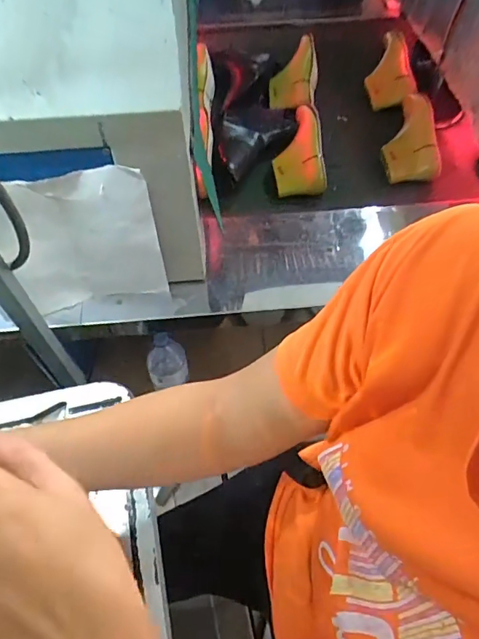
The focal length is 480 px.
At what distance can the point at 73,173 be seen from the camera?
650 millimetres

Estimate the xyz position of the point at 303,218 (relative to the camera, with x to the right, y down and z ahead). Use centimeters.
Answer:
(12.6, -20.0, 94.6)

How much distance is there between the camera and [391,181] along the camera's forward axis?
3.347 ft

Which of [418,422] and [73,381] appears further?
[73,381]

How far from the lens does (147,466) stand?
0.411 metres

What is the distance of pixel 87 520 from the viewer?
219 mm

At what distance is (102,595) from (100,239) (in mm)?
617

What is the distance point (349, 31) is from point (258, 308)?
85.5 centimetres

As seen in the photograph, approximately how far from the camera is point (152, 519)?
0.538m

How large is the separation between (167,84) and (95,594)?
57.9 cm

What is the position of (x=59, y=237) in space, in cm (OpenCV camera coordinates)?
(-27.7, -12.6, 73.2)

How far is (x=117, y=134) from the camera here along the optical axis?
0.604 meters

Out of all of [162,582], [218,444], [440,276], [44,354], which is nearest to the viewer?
[440,276]

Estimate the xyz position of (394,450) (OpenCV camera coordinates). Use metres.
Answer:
(0.098, 0.083, 0.302)

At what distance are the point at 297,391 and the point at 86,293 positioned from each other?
1.902 feet

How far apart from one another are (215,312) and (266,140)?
1.418ft

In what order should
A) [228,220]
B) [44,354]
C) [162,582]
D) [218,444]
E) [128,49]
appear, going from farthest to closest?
[228,220] > [44,354] > [128,49] > [162,582] > [218,444]

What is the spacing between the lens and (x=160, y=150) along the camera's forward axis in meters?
0.627

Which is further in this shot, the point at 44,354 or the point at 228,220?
the point at 228,220

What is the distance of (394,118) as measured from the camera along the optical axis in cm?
109.7

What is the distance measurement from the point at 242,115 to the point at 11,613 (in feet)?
3.438

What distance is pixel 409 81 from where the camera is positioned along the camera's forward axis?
110.4cm

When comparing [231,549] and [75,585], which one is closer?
[75,585]
